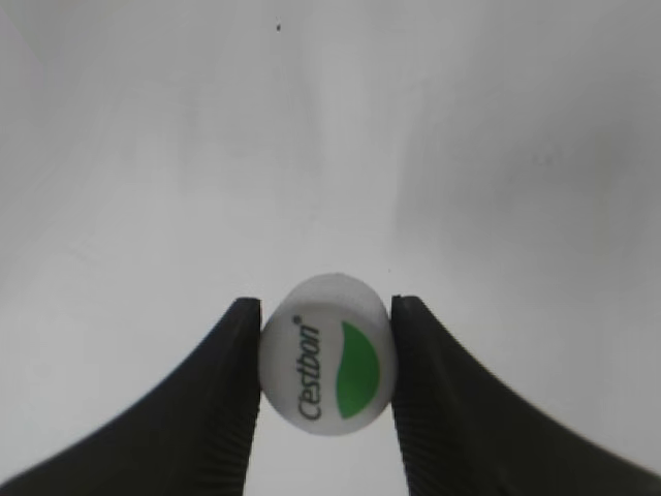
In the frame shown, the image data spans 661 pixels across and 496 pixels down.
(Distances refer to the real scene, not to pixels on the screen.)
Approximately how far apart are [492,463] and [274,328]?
0.052 meters

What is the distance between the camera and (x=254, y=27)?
145 millimetres

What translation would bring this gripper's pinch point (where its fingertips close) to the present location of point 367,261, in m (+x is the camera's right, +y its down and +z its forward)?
(0.012, -0.015, 0.033)

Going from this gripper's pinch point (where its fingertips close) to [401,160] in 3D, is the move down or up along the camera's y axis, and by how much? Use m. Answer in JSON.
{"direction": "up", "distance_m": 0.045}

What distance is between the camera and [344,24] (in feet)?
0.469

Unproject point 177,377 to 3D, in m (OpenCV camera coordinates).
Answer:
(-0.026, 0.025, 0.084)

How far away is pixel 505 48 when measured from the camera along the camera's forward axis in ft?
0.461

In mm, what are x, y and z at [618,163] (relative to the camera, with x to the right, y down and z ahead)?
(80, -18, 144)

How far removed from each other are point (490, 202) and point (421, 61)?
0.045 meters

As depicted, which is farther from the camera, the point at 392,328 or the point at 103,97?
the point at 103,97

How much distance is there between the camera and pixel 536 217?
0.148 metres

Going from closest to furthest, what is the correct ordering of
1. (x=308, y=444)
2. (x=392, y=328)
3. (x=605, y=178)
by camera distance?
(x=392, y=328)
(x=605, y=178)
(x=308, y=444)

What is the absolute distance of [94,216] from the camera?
159 millimetres

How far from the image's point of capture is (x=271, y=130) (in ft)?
0.491

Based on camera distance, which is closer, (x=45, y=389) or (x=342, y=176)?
(x=342, y=176)

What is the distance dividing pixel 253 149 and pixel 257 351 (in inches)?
2.65

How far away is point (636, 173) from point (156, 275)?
0.145 meters

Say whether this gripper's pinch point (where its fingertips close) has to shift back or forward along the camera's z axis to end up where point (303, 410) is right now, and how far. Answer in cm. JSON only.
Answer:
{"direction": "back", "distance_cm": 1.9}

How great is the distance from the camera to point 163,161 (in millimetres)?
154

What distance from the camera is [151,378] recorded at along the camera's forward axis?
0.168 m

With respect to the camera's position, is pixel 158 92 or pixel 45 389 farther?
pixel 45 389

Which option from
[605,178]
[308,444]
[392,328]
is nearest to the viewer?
[392,328]

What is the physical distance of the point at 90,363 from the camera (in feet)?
0.554

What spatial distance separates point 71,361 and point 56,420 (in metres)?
0.023

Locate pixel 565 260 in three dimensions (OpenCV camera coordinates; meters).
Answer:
(0.068, 0.009, 0.150)

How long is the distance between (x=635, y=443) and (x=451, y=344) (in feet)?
0.349

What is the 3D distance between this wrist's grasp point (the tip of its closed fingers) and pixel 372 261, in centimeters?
3.9
